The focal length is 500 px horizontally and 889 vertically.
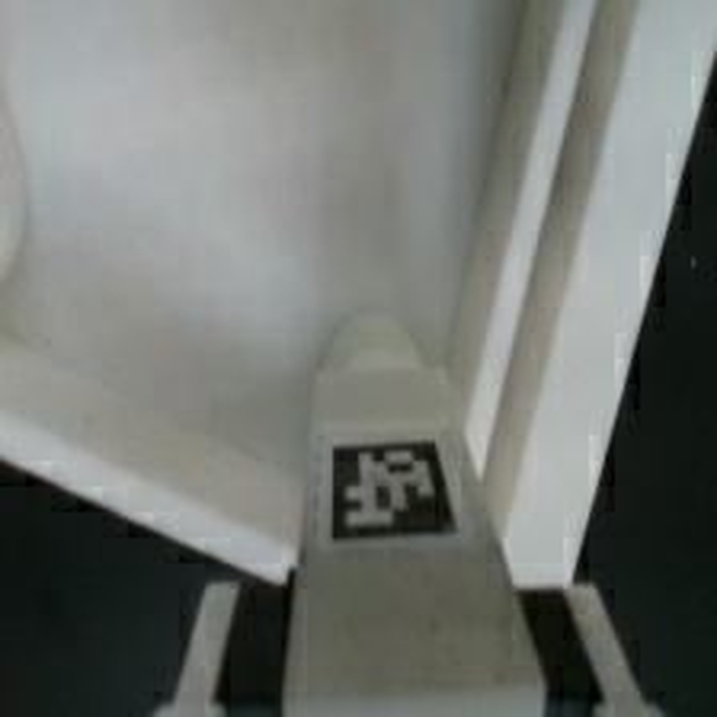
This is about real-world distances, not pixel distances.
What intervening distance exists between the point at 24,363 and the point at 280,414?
0.226ft

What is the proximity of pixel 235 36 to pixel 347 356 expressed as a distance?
2.16 inches

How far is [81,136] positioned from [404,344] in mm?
90

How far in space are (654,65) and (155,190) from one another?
0.12 metres

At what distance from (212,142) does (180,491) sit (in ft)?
0.17

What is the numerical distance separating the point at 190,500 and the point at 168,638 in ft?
0.15

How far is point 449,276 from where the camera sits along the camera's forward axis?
14.2cm

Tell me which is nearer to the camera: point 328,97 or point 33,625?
point 328,97

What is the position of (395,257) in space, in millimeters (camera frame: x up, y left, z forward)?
(15, -9, 141)

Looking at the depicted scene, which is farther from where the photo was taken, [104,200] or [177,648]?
[177,648]

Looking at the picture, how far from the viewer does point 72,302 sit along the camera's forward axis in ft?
0.45

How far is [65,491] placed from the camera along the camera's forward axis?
0.486 ft

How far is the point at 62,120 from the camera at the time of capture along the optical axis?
5.13 inches

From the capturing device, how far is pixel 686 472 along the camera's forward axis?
159mm

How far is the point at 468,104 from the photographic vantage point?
5.34 inches

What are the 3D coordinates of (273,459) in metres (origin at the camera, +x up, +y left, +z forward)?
(-0.018, 0.026, 0.147)

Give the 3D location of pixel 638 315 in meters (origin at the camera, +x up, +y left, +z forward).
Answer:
(0.005, -0.066, 0.121)

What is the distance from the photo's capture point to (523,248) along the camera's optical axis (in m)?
0.12

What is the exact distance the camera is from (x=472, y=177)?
138mm

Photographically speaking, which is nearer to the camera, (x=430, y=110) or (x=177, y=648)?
(x=430, y=110)

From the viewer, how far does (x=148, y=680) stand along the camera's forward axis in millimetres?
159
